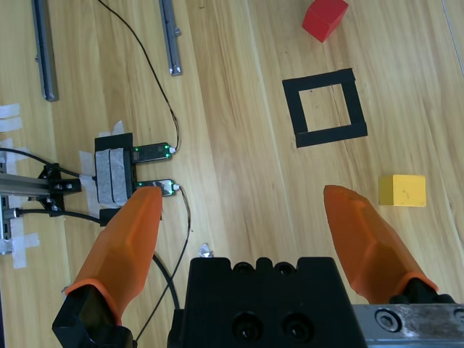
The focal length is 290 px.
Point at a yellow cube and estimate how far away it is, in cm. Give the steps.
Pixel: (403, 189)
Opposite edges: (402, 175), (402, 206)
Span in pixels = 206 - 175 = 31 px
Actual span ≈ 3.9 cm
Distance = focal length · actual span / span in pixels = 290 · 3.9 / 31 = 36.5 cm
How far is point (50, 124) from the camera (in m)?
0.416
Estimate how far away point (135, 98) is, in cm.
41.6
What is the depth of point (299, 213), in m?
0.393
